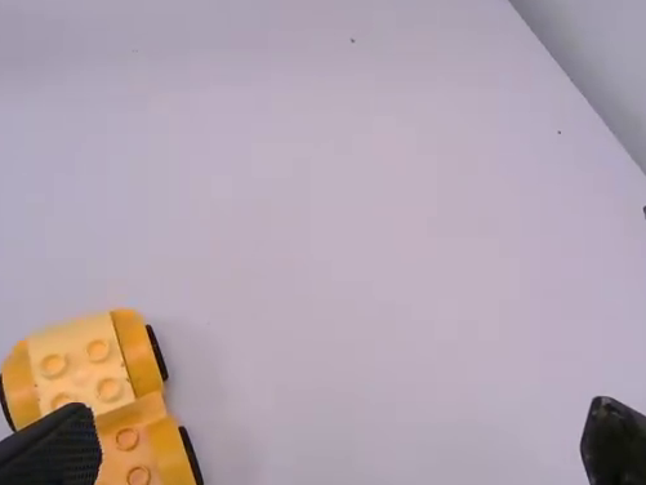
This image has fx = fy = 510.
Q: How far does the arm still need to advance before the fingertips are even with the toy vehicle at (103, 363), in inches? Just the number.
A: 3.3
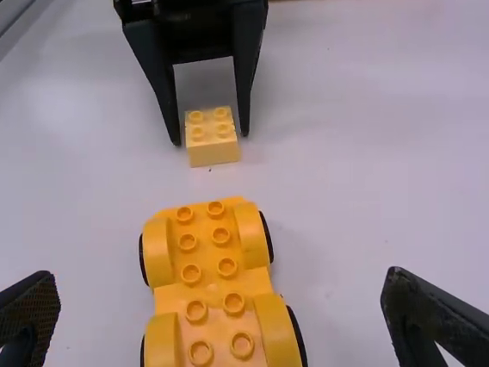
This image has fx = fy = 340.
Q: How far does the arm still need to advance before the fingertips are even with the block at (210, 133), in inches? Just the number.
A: 5.1
